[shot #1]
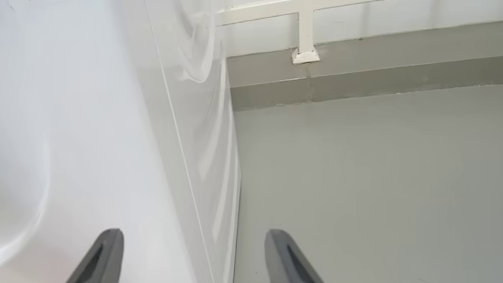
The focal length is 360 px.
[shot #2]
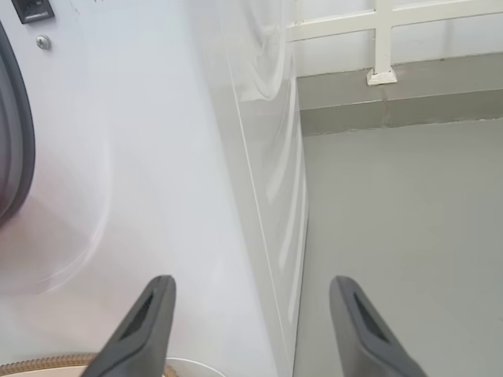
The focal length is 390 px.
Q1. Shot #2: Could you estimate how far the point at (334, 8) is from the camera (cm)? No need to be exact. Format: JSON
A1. {"value_cm": 112}

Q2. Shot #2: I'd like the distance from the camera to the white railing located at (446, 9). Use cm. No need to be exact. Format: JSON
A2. {"value_cm": 107}

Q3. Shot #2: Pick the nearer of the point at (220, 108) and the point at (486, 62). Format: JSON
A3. {"value": "point at (220, 108)"}

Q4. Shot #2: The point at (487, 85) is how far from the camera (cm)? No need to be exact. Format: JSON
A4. {"value_cm": 100}

